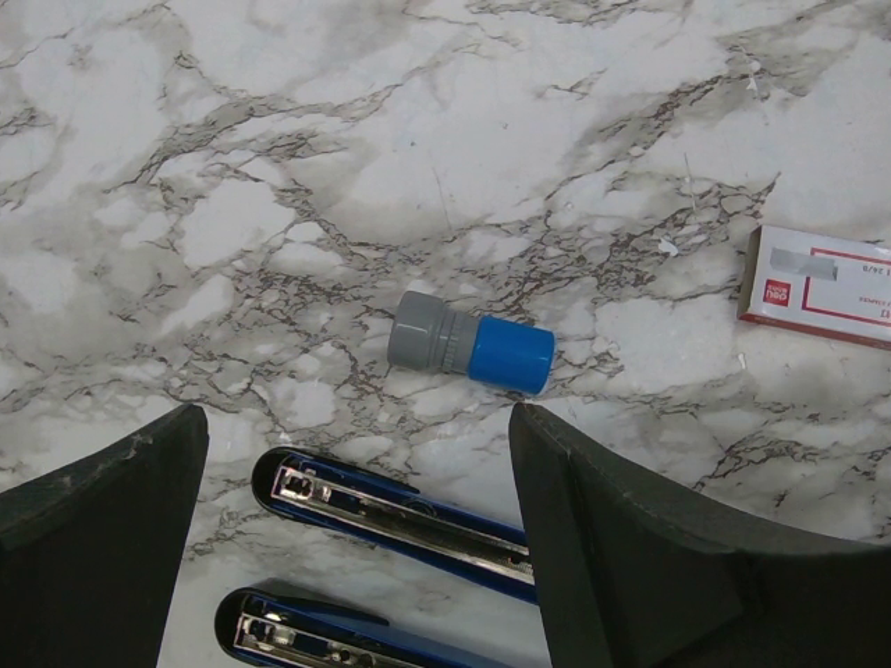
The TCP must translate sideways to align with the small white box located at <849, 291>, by 193 mm right.
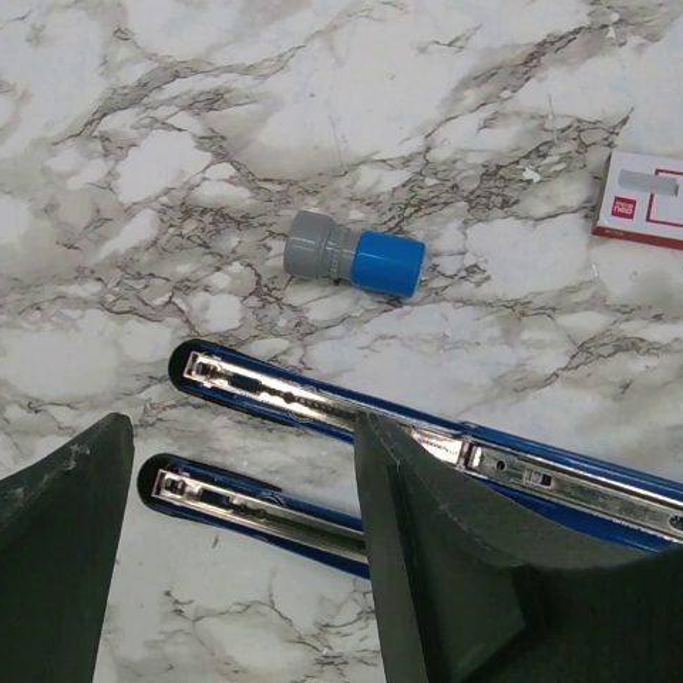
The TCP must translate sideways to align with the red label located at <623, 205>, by 170 mm right.
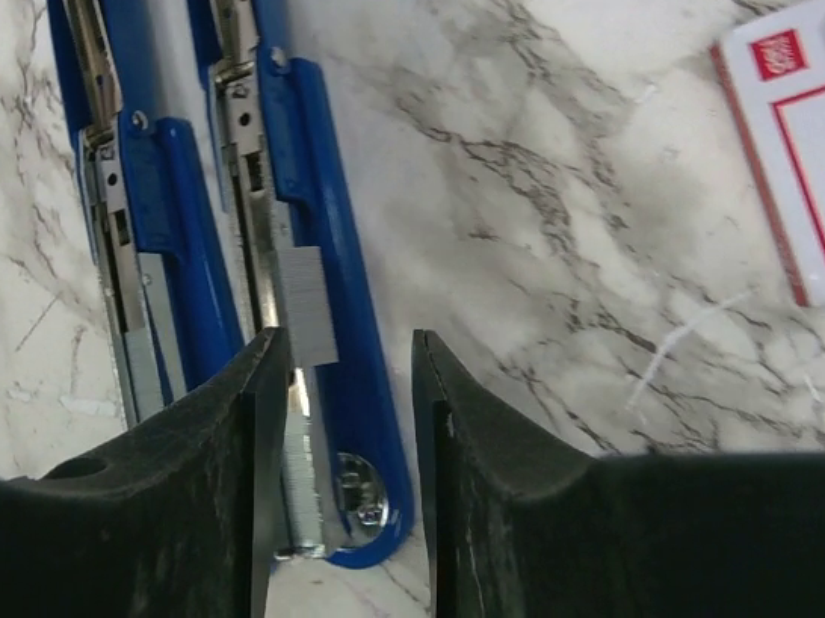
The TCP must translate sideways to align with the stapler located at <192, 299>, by 53 mm left.
